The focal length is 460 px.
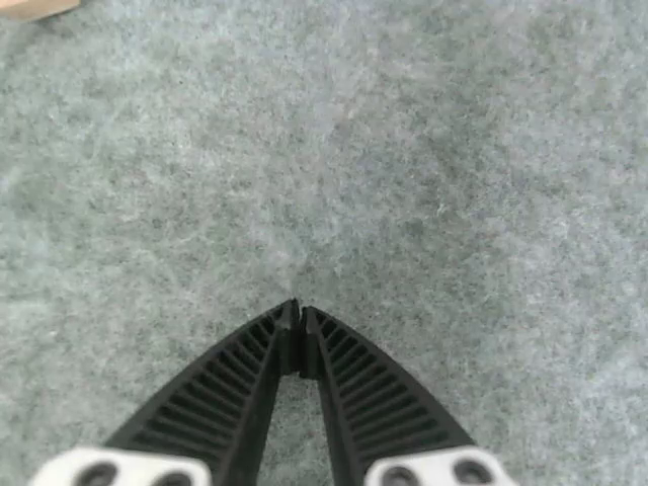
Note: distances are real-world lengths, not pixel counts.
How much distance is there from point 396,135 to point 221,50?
0.059 meters

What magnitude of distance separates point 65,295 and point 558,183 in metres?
0.148

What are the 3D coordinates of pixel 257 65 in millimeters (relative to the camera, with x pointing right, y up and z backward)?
(-18, 52, -140)

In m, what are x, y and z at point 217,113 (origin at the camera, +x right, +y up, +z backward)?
(-0.030, 0.037, -0.137)

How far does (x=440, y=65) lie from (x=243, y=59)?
0.061 meters

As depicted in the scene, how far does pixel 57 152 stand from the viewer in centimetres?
13.3

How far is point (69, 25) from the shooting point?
138mm

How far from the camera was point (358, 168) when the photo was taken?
0.453 feet

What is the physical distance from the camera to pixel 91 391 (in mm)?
127

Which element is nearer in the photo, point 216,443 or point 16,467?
point 216,443

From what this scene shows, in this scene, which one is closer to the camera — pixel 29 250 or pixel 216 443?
pixel 216 443

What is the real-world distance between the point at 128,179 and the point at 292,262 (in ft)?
0.174

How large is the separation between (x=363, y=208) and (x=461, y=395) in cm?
6.1

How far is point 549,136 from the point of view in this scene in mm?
142

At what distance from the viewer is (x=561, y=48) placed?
146mm

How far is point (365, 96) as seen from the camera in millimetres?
141

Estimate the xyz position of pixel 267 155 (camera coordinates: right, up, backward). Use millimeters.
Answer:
(-15, 24, -137)

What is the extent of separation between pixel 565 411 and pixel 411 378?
0.068m

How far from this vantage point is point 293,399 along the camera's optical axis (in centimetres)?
12.7

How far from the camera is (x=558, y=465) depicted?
13.1 cm

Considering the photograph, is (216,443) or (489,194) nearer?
(216,443)
